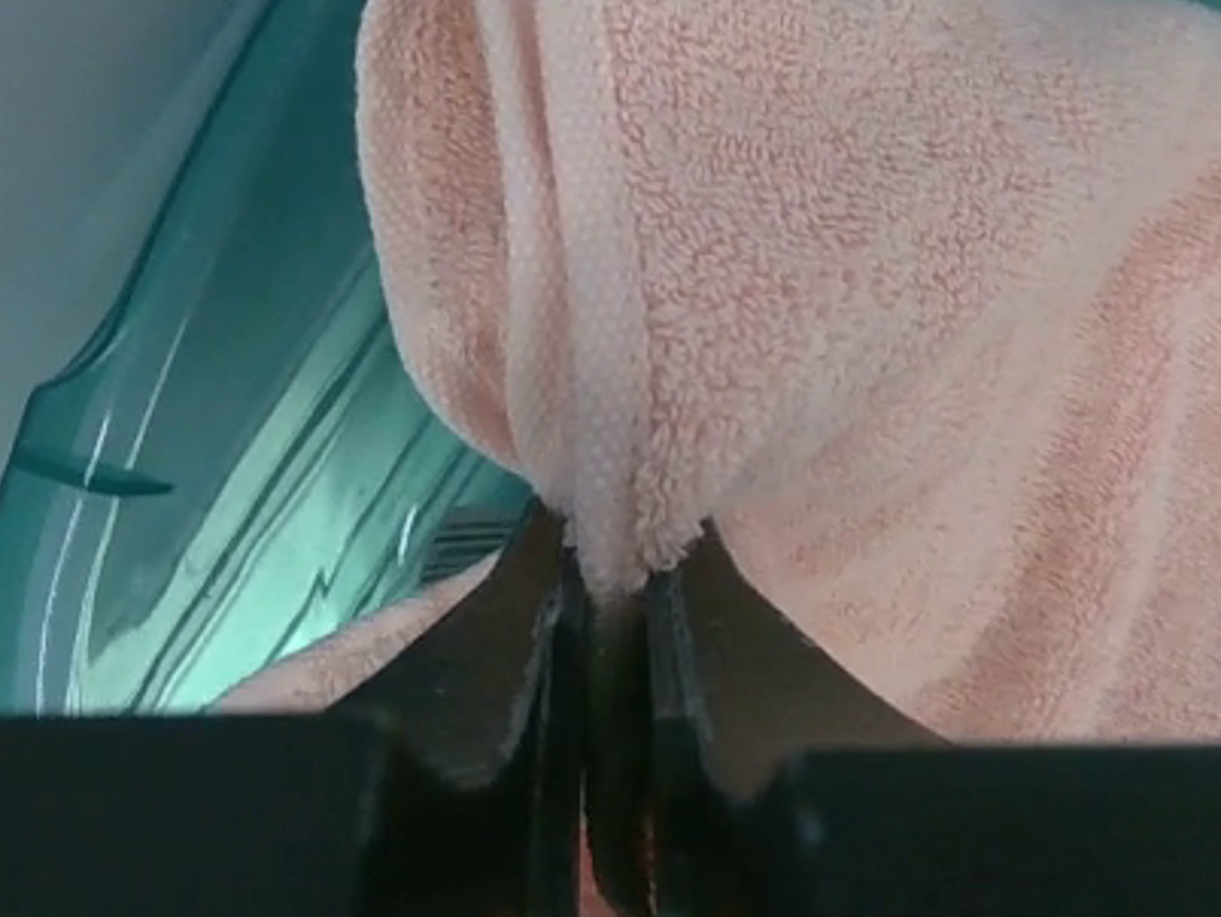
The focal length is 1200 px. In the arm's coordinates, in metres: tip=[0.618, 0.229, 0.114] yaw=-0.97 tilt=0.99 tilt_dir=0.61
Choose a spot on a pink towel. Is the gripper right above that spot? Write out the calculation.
Pink towel: pixel (1119, 378)
Where the gripper would land: (620, 508)
Offset right in the image ≈ 0.078 m
Offset up in the image ≈ 0.020 m
Image right, in the arm's axes = (cos(yaw), sin(yaw)) = (cos(-0.97), sin(-0.97)) = (0.565, -0.825)
Image up, in the arm's axes = (-sin(yaw), cos(yaw)) = (0.825, 0.565)
Move = offset right * image right + offset up * image up = 0.078 * (0.565, -0.825) + 0.020 * (0.825, 0.565) = (0.061, -0.053) m
Goal = tip + move = (0.618, 0.229) + (0.061, -0.053) = (0.679, 0.176) m
Length of the move = sqrt(0.061^2 + (-0.053)^2) = 0.081 m
Lined up (within 0.02 m)? 0.081 >= 0.02, so no
